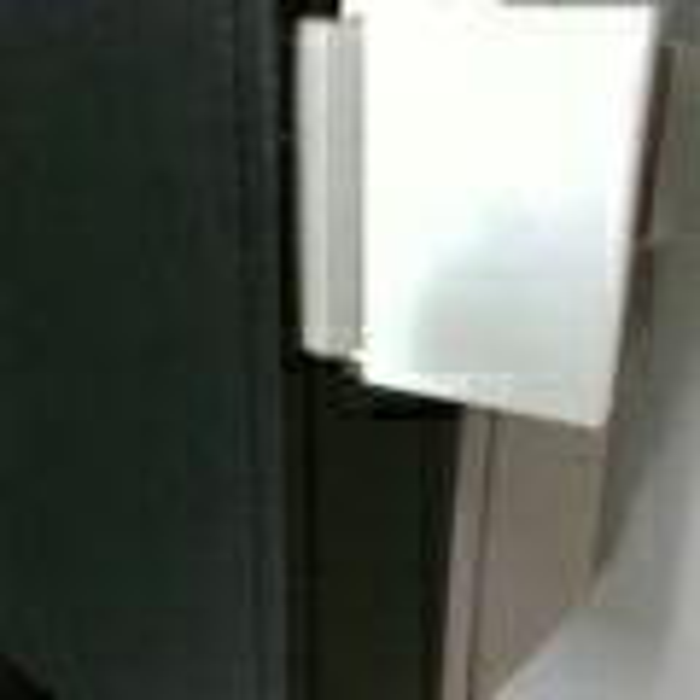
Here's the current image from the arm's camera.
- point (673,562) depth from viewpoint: 8.8 inches
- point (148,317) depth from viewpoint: 5.2 inches
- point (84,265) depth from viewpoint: 5.4 inches
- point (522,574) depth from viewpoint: 7.7 inches
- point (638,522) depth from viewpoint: 8.9 inches
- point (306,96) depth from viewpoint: 4.2 inches
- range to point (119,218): 5.0 inches
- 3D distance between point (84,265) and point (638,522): 6.0 inches
